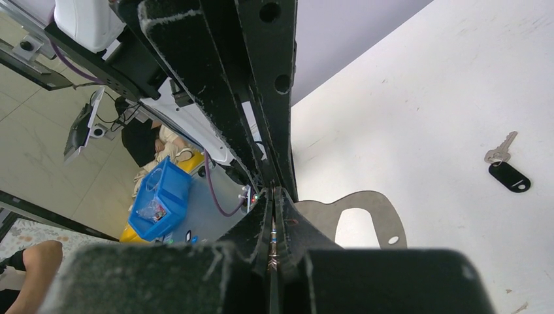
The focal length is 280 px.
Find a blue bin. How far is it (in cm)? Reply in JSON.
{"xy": [166, 183], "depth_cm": 89.4}
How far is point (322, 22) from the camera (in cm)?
70.0
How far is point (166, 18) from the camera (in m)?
0.09
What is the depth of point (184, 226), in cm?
84.2
